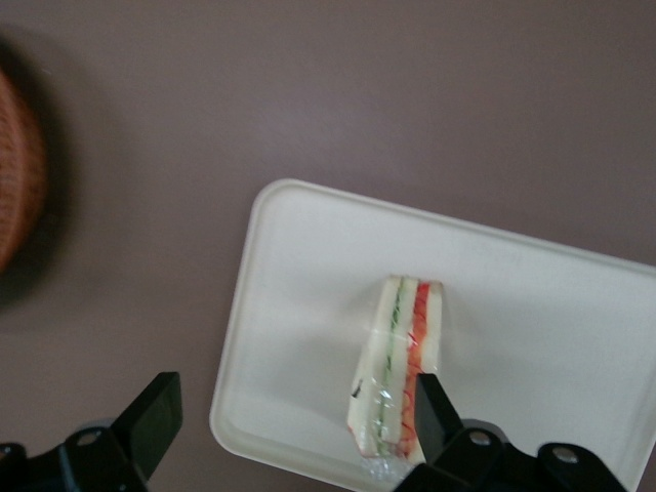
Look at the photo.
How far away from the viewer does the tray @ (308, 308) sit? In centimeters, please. About 36.1cm from the camera.
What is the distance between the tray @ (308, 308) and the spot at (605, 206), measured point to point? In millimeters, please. Just about 263mm.
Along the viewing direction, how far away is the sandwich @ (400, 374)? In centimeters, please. Approximately 29.2cm.
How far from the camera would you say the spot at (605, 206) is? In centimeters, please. Approximately 32.2cm.
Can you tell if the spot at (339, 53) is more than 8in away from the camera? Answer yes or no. Yes
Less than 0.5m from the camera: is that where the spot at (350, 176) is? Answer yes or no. Yes
